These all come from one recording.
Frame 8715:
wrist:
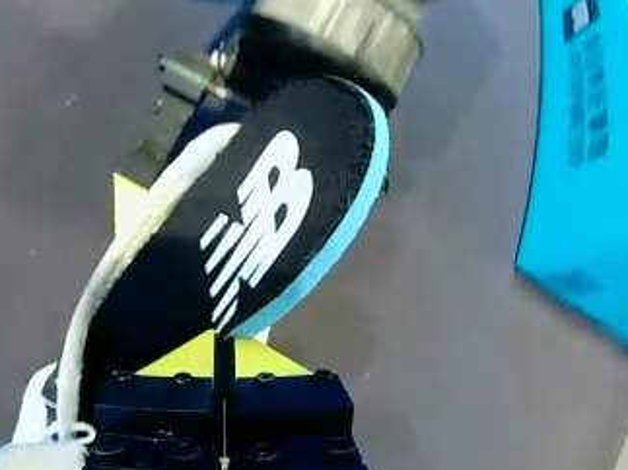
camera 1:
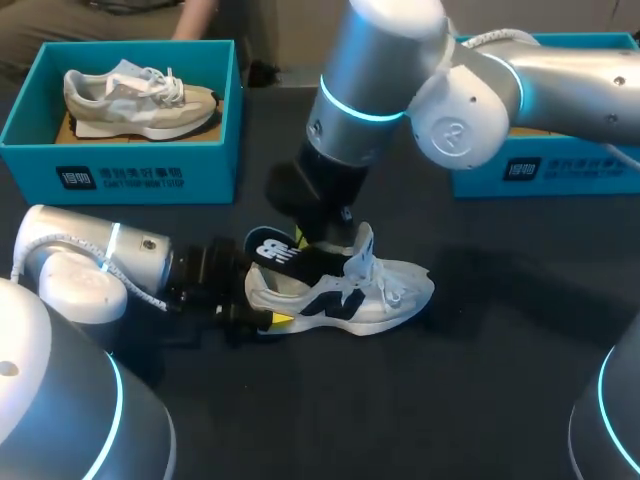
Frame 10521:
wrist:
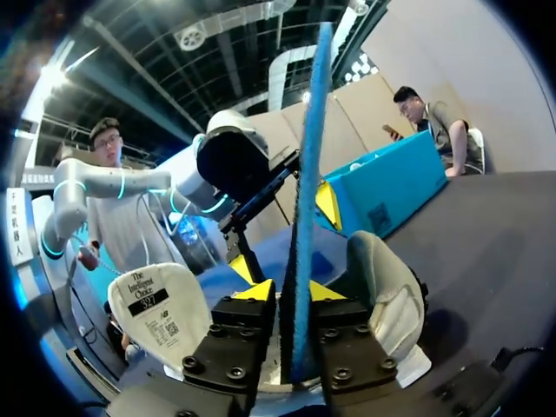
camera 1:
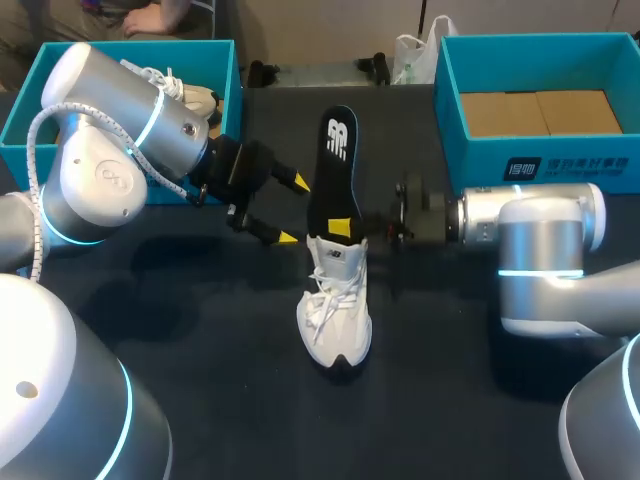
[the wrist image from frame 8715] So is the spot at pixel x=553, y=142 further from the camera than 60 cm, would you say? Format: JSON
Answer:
{"estimate": false}
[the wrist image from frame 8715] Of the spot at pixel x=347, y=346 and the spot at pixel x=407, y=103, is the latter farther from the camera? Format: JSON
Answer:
{"estimate": true}
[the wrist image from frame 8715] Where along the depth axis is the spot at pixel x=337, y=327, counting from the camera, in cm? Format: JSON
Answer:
{"estimate_cm": 26.5}
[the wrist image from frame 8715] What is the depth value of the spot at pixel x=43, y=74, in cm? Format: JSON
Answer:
{"estimate_cm": 22.4}
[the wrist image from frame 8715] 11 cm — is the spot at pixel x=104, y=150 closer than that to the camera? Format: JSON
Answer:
{"estimate": false}
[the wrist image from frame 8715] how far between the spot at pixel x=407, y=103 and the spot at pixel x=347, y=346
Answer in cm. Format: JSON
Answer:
{"estimate_cm": 18.6}
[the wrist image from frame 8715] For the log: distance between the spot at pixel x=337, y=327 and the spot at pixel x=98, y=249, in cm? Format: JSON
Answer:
{"estimate_cm": 16.0}
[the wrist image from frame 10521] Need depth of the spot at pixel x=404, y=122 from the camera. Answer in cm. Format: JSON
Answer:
{"estimate_cm": 187.9}
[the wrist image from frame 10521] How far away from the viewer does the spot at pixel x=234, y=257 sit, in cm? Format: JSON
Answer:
{"estimate_cm": 17.8}
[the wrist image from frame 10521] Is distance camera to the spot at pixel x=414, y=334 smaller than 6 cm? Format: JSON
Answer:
{"estimate": false}
